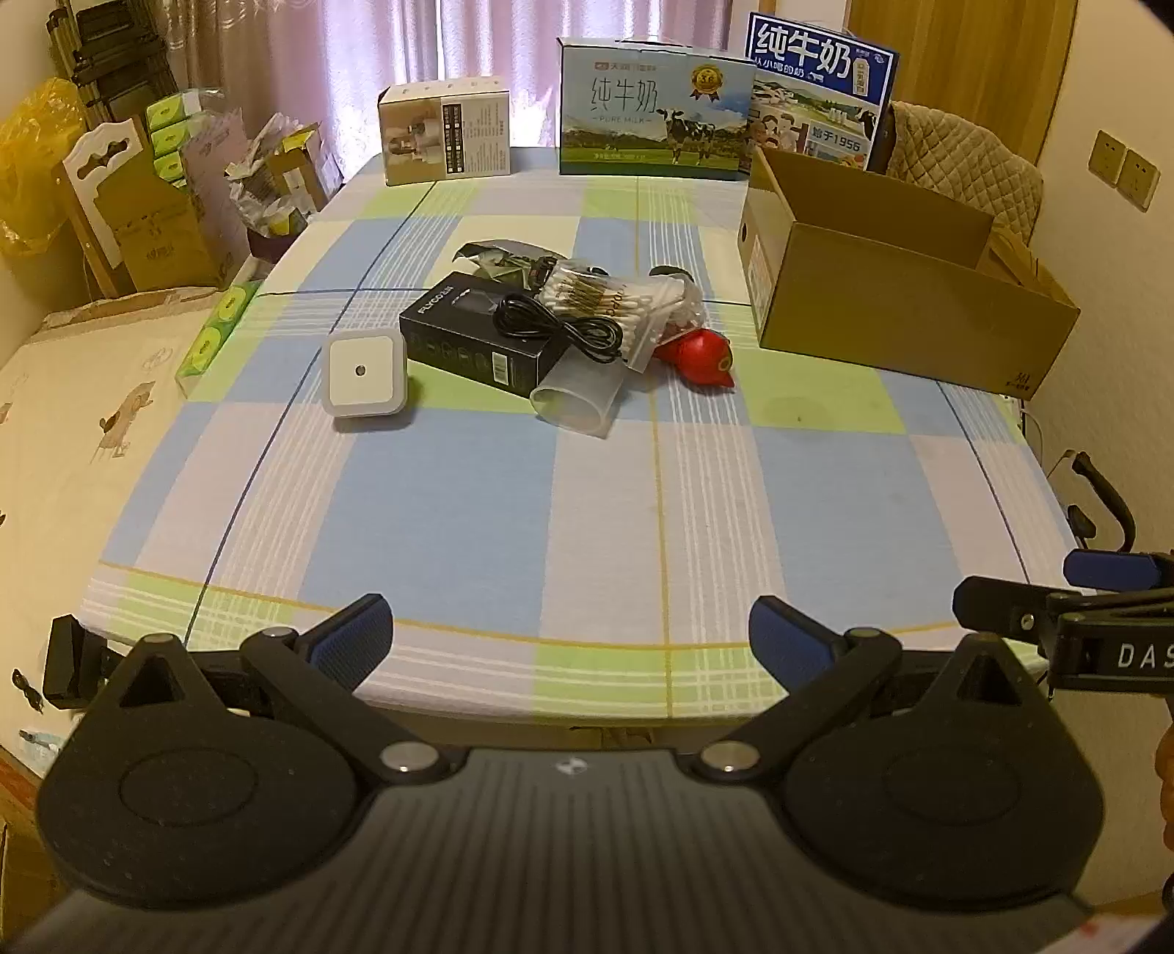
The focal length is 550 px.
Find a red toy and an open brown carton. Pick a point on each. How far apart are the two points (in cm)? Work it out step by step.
Red toy: at (701, 357), depth ≈ 40.0 cm
Open brown carton: at (902, 309), depth ≈ 40.3 cm
Offset across the image ≈ 20.0 cm
Depth offset = 40.3 − 40.0 = 0.3 cm
Straight-line distance = √(offset across the image² + depth offset²) = √(20.0² + 0.3²) = 20.0 cm
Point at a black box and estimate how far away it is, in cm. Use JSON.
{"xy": [481, 335], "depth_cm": 39.3}
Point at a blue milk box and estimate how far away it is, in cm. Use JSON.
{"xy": [822, 81], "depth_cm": 58.3}
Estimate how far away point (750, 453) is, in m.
0.384
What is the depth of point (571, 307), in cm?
38.9
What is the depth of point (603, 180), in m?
0.703
